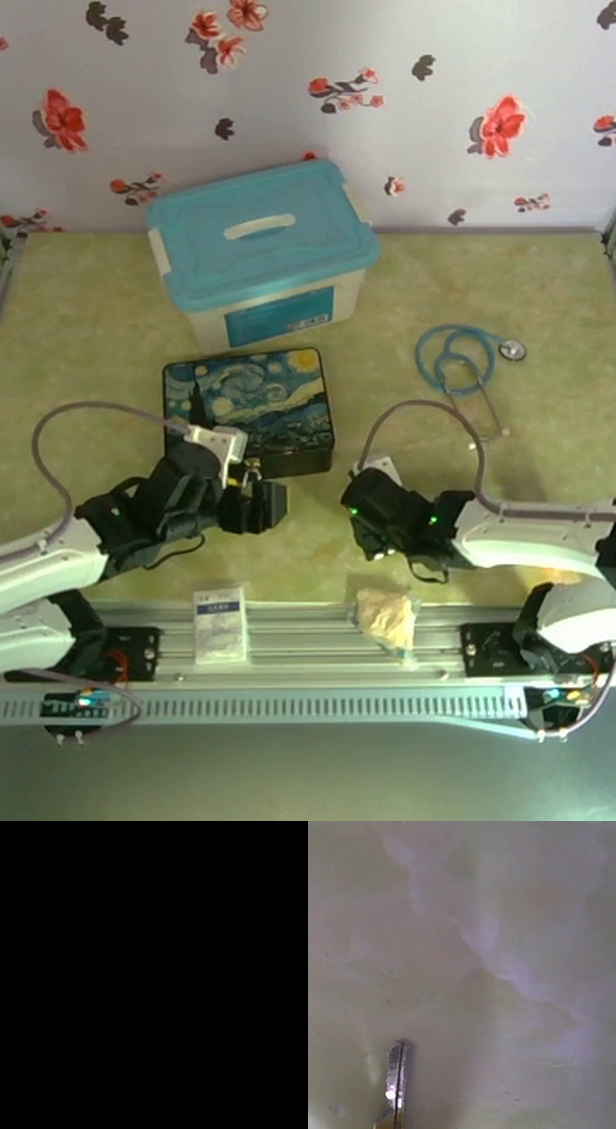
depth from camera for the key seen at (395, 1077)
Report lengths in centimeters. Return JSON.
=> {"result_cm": 9.6}
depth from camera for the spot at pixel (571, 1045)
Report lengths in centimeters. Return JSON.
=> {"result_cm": 10.0}
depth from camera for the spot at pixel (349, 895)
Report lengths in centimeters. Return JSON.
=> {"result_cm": 9.9}
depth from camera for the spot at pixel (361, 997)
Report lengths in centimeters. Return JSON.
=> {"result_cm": 9.7}
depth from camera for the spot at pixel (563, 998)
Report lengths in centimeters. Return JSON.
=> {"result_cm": 10.1}
